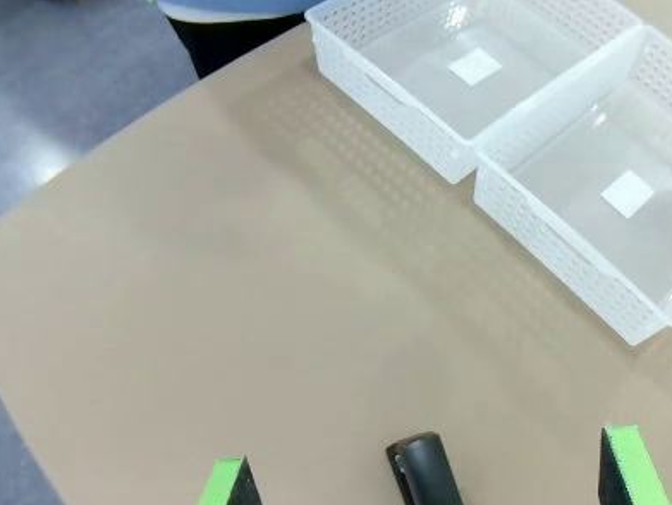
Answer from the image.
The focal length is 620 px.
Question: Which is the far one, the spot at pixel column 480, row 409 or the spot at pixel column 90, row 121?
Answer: spot at pixel column 90, row 121

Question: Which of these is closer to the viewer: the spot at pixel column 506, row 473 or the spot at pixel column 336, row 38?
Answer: spot at pixel column 506, row 473

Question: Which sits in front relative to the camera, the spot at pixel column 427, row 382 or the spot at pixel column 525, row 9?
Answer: spot at pixel column 427, row 382

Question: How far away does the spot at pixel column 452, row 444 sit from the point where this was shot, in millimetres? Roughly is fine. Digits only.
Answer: 444

